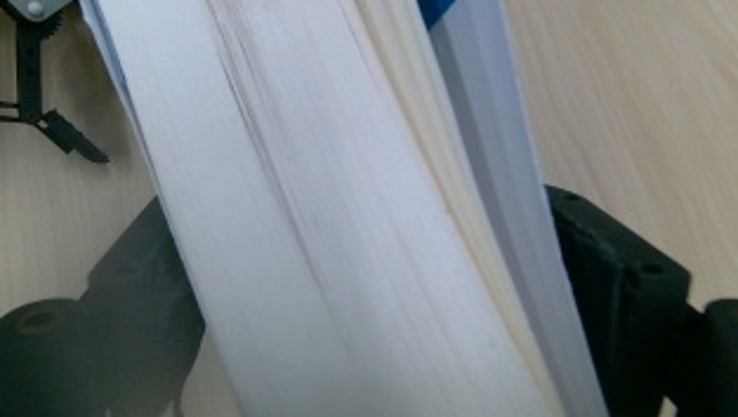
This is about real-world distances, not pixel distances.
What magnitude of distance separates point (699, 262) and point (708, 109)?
105mm

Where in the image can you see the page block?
(293, 213)

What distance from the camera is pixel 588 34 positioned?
360 millimetres

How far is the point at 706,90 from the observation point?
0.359 metres

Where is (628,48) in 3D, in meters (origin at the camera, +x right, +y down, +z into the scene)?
(0.175, -0.110, 0.361)

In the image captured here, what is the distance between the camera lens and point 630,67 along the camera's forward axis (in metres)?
0.357

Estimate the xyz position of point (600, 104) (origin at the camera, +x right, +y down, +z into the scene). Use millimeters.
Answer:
(150, -68, 347)

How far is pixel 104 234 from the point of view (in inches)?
11.43

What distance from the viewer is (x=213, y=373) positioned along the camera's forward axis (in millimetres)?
278

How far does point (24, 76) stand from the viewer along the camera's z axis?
0.251m

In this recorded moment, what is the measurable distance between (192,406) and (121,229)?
0.358 feet

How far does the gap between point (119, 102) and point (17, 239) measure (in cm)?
10.3

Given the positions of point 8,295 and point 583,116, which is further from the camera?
point 583,116

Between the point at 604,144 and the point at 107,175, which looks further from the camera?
the point at 604,144

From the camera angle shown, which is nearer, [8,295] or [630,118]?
[8,295]

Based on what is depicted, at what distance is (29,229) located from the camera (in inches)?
11.27

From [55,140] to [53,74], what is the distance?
0.231ft

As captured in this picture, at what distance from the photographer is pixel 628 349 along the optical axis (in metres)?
0.075
